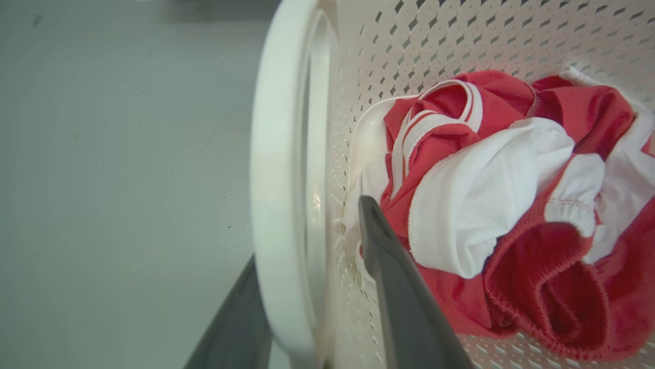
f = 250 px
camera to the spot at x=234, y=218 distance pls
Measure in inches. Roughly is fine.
roughly 9 in
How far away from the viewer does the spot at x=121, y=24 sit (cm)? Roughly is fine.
roughly 25 cm
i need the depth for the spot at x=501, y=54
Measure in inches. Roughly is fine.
roughly 7 in
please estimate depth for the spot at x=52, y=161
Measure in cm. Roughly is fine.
roughly 24 cm
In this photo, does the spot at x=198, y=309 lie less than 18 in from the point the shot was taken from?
yes
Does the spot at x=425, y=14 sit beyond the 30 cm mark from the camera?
no
